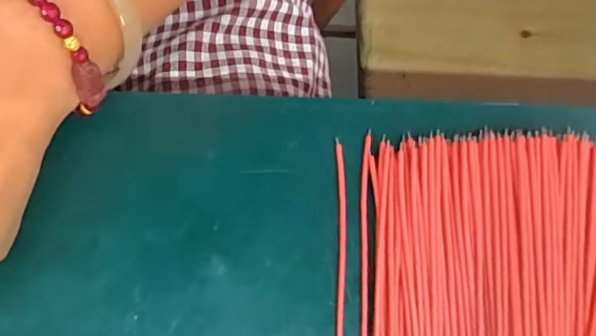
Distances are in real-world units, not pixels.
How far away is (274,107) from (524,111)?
4.02 inches

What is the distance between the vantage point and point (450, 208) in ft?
0.68

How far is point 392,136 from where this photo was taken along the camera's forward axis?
8.41 inches

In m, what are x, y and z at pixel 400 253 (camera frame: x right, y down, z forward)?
(0.039, 0.034, 0.204)

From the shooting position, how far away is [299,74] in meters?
0.32

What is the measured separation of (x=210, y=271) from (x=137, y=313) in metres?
0.03

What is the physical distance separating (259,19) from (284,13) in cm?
1.8

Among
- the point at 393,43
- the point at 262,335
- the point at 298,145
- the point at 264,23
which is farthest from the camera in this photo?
the point at 393,43

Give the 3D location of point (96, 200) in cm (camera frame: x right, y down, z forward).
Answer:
(-8.4, 1.3, 19.6)

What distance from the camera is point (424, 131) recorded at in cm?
21.4

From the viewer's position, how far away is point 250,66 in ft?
0.99

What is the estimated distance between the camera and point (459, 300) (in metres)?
0.20

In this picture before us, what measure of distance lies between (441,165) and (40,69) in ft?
0.51

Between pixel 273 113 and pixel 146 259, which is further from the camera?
pixel 273 113

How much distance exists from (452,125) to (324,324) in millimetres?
97

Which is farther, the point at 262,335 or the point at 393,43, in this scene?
the point at 393,43

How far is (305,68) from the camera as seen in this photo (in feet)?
1.07

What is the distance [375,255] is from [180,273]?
0.259 feet

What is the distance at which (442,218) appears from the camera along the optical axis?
20.7cm

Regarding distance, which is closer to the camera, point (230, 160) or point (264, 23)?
point (230, 160)

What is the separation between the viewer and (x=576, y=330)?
0.636 ft

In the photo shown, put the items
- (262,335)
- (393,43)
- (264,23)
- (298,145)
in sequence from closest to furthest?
(262,335), (298,145), (264,23), (393,43)

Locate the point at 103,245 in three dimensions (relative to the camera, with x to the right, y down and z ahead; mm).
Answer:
(-79, 31, 191)
